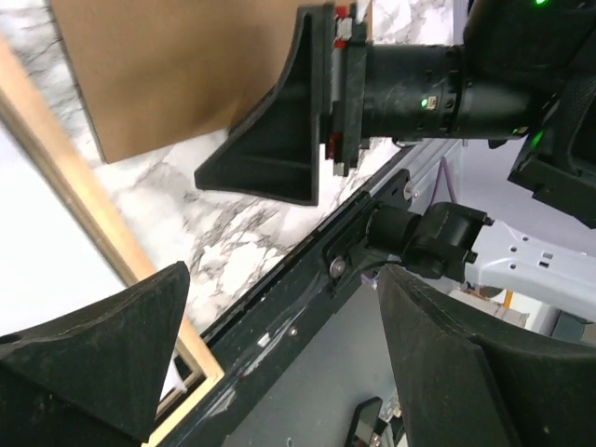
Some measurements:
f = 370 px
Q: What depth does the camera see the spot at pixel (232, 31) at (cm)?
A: Approx. 28.0 cm.
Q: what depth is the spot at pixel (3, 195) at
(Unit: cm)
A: Approx. 20.5 cm.
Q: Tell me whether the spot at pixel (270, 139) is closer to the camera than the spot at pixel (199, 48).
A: Yes.
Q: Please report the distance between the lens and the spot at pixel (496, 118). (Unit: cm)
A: Approx. 20.7 cm.
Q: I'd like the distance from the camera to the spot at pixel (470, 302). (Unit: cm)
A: Approx. 80.7 cm.
